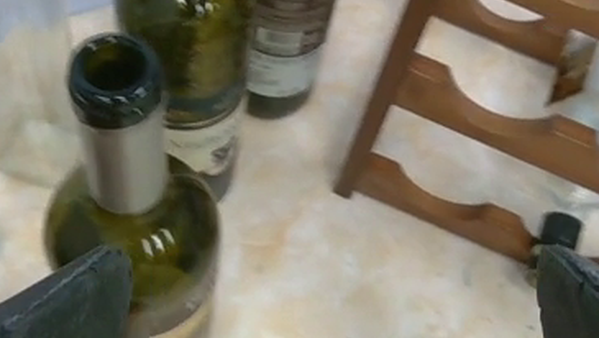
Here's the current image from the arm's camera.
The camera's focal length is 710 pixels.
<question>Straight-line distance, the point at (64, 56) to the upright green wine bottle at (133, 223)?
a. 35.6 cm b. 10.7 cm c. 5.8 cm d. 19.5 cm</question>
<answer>d</answer>
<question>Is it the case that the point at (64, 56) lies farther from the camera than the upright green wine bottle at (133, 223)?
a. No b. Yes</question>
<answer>b</answer>
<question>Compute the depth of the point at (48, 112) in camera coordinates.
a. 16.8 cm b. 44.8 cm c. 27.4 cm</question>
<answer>b</answer>
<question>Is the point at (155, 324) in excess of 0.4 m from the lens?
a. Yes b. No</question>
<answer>b</answer>
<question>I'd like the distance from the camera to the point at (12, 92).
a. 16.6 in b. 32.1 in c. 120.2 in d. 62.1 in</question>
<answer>a</answer>
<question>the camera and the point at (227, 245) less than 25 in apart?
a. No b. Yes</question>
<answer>b</answer>
